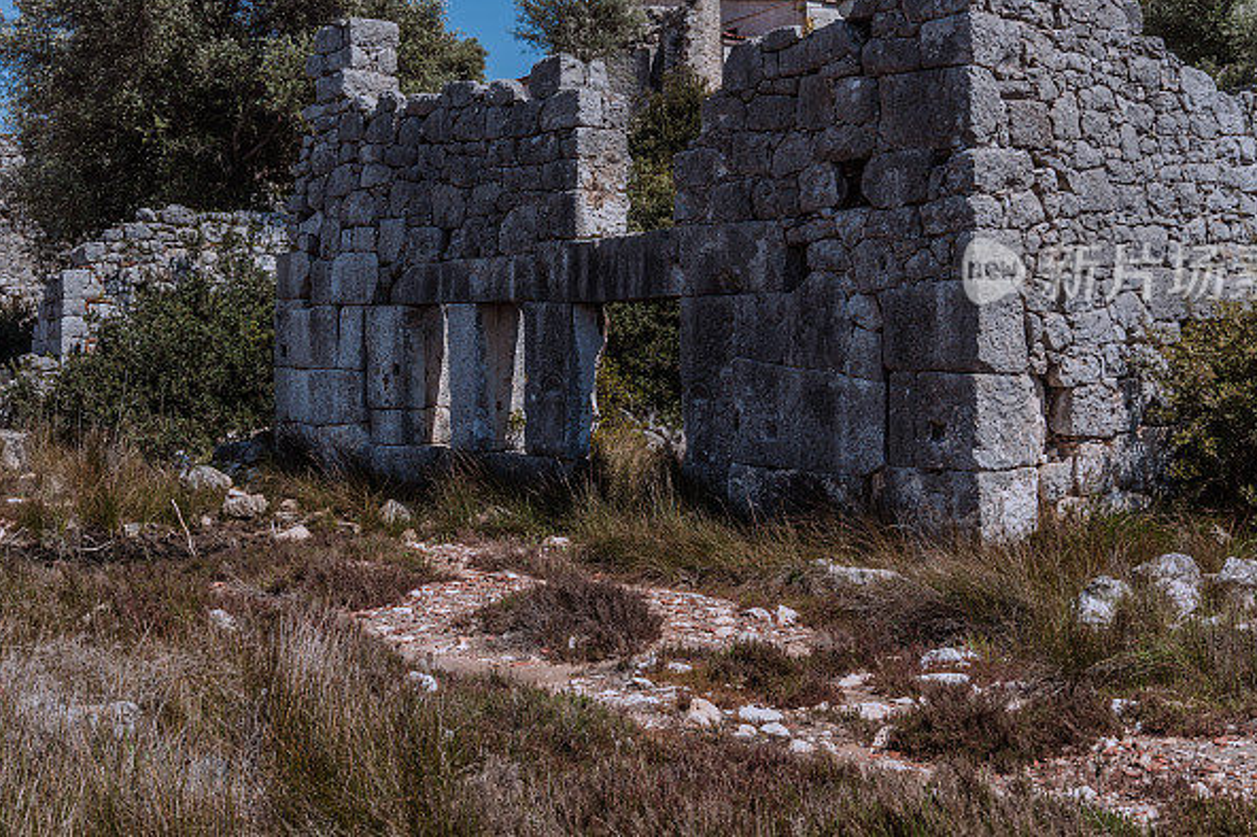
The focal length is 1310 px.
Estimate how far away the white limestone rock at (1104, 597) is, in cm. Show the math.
Opposite edges: (1116, 578), (1084, 623)
Real size: about 26.6 cm
Size in the image = sqrt((1116 - 1084)^2 + (623 - 578)^2) = 55 px
Distance = focal length * real size / size in the image = 1310 * 26.6 / 55 = 633.6 cm
